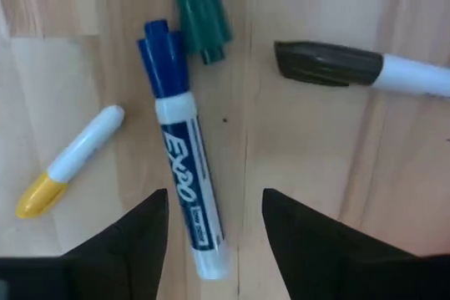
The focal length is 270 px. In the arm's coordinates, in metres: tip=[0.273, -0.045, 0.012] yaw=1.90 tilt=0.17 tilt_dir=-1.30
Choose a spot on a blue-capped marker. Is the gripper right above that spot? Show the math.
Blue-capped marker: pixel (184, 166)
Where the gripper would land: (219, 171)
Gap right in the image ≈ -0.014 m
Gap up in the image ≈ 0.010 m
Image right, in the arm's axes = (cos(yaw), sin(yaw)) = (cos(1.90), sin(1.90)) = (-0.323, 0.946)
Image up, in the arm's axes = (-sin(yaw), cos(yaw)) = (-0.946, -0.323)
Move = gap right × image right + gap up × image up = -0.014 × (-0.323, 0.946) + 0.010 × (-0.946, -0.323) = (-0.005, -0.016) m
Goal = tip + move = (0.273, -0.045) + (-0.005, -0.016) = (0.268, -0.061) m
Length of the move = √((-0.005)² + (-0.016)²) = 0.017 m
Lined up (within 0.02 m)? 0.017 < 0.02, so yes
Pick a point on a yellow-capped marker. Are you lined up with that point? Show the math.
Yellow-capped marker: pixel (72, 162)
Where the gripper would land: (219, 171)
Gap right in the image ≈ -0.072 m
Gap up in the image ≈ 0.003 m
Image right, in the arm's axes = (cos(yaw), sin(yaw)) = (cos(1.90), sin(1.90)) = (-0.323, 0.946)
Image up, in the arm's axes = (-sin(yaw), cos(yaw)) = (-0.946, -0.323)
Move = gap right × image right + gap up × image up = -0.072 × (-0.323, 0.946) + 0.003 × (-0.946, -0.323) = (0.020, -0.069) m
Goal = tip + move = (0.273, -0.045) + (0.020, -0.069) = (0.293, -0.114) m
Length of the move = √(0.020² + (-0.069)²) = 0.072 m
Lined up (within 0.02 m)? 0.072 ≥ 0.02, so no
